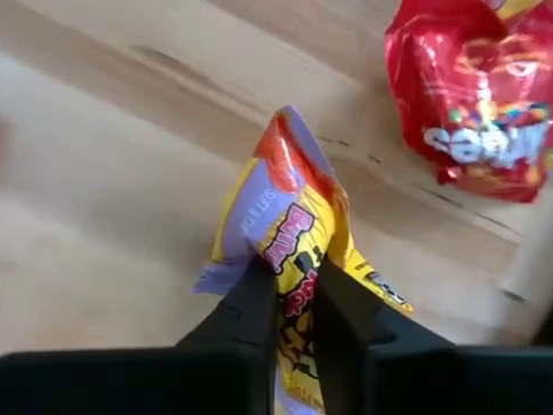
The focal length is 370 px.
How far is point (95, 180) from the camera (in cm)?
12.7
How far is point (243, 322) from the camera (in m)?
0.067
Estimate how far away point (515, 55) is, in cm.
11.9
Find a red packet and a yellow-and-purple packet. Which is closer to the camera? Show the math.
Red packet: pixel (489, 75), depth ~ 11.7 cm
Yellow-and-purple packet: pixel (283, 224), depth ~ 9.2 cm
Comparison: 9.2 < 11.7
Answer: yellow-and-purple packet
